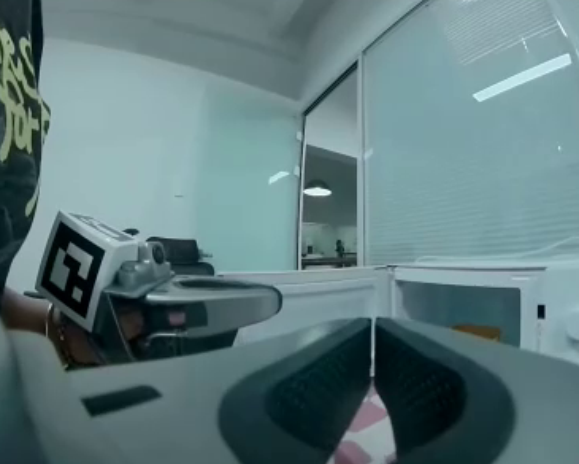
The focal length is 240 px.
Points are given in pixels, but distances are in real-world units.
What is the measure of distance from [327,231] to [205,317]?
1.87m

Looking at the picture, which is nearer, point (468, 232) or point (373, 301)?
point (373, 301)

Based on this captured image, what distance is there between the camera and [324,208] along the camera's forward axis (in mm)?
2030

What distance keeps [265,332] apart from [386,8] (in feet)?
6.03

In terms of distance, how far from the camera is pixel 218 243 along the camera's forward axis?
1.89 meters

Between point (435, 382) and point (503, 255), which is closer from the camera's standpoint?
point (435, 382)

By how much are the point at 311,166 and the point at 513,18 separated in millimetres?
1873

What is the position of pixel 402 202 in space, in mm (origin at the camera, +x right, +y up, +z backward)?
(489, 125, -967)

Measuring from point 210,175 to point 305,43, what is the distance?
5.917ft

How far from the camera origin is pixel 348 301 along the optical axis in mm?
474

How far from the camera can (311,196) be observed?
2.16 meters

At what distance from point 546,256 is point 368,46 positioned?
1570mm

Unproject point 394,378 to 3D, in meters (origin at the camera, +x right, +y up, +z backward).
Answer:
(0.038, -0.062, -0.085)

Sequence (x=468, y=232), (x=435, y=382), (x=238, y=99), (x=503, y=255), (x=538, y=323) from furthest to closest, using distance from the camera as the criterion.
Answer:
(x=238, y=99), (x=468, y=232), (x=503, y=255), (x=538, y=323), (x=435, y=382)

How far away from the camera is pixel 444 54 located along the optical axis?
71.7 centimetres

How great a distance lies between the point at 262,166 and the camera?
2.08 metres

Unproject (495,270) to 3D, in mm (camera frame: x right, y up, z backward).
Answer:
(322, -75, -290)

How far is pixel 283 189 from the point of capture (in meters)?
2.12

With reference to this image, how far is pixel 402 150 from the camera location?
0.97 m

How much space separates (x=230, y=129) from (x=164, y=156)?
579 millimetres

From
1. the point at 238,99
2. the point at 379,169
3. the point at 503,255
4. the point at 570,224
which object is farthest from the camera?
the point at 238,99

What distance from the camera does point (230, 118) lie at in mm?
2017

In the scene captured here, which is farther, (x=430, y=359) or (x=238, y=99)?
(x=238, y=99)
